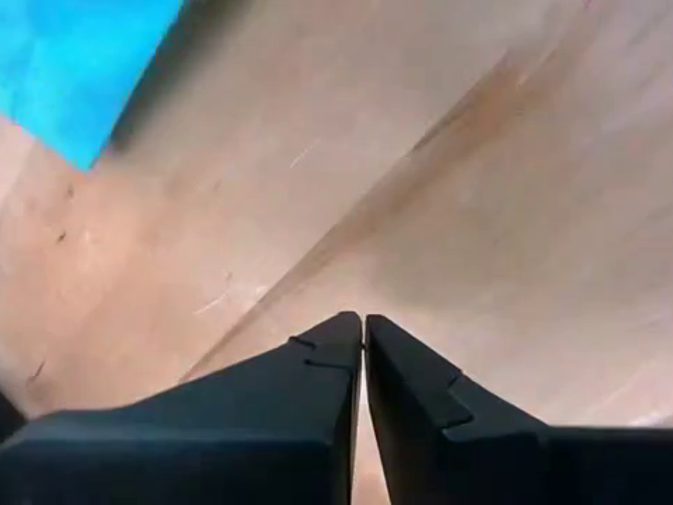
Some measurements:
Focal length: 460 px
### Can you tell how far the spot at [491, 300] is from the camera? Reply in plain English.
In this image, the depth of the spot at [491, 300] is roughly 11.3 centimetres.

### What distance separates the spot at [422, 313] from the spot at [491, 300]? Reply in plain English.
The 3D distance between the spot at [422, 313] and the spot at [491, 300] comes to 1.7 centimetres.

### Estimate the distance that separates the spot at [189, 34] and the spot at [289, 24]. Reply in plain English.
Straight-line distance, the spot at [189, 34] to the spot at [289, 24]: 2.8 centimetres.

### Please report the distance between the lens and the spot at [431, 407]. Reply in plain English.
The camera sees the spot at [431, 407] at a depth of 6.4 centimetres.

### What's the distance between the spot at [561, 206] and the spot at [366, 75]? Reply in plain English.
Measured in 3D, the distance from the spot at [561, 206] to the spot at [366, 75] is 5.3 centimetres.

### Quick one: depth of the spot at [422, 313]? Reply in plain English.
Along the camera's viewing axis, the spot at [422, 313] is 11.9 centimetres out.

